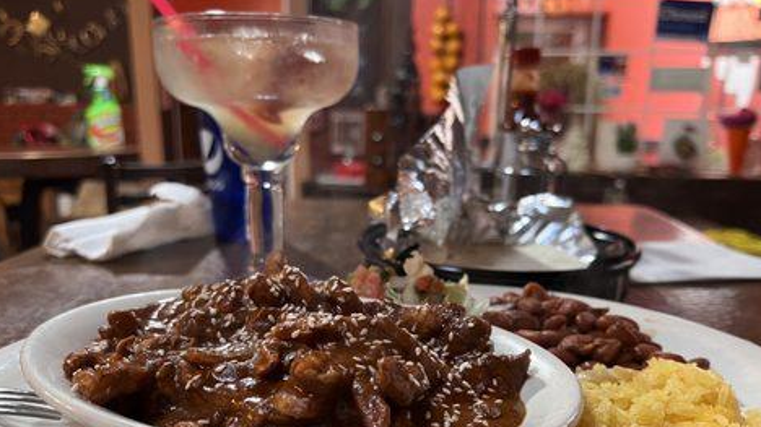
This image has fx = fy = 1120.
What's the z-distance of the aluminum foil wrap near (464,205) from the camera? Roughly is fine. 0.73 m
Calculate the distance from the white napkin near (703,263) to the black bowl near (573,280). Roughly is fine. 0.15 m
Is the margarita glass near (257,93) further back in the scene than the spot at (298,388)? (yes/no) Yes
